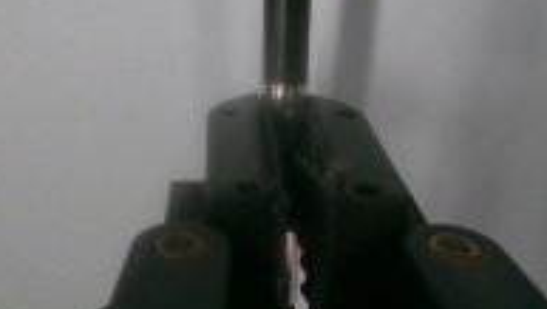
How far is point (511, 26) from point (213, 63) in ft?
0.21

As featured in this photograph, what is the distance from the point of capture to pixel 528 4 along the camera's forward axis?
130 mm

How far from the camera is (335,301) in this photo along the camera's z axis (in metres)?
0.08

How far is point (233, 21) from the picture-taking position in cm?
13.5

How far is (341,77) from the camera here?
0.14 meters

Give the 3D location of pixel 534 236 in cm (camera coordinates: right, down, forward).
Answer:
(5.6, 1.8, 14.0)

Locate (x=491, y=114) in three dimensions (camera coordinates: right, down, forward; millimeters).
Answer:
(46, -9, 135)

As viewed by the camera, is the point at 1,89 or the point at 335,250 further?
the point at 1,89

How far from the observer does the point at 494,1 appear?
130 millimetres

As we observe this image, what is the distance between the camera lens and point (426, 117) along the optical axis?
13.6 cm

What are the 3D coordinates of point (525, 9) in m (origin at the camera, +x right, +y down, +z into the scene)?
(0.052, -0.030, 0.130)

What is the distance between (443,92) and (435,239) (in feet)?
0.22

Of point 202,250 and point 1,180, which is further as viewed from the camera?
point 1,180

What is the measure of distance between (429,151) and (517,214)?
23 millimetres

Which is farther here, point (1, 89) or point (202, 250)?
point (1, 89)

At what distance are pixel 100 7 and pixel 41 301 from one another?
0.08 meters

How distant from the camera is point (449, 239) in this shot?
75mm

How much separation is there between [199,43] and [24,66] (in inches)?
1.69

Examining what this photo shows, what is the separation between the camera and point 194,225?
0.246 ft

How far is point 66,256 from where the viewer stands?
0.15 meters
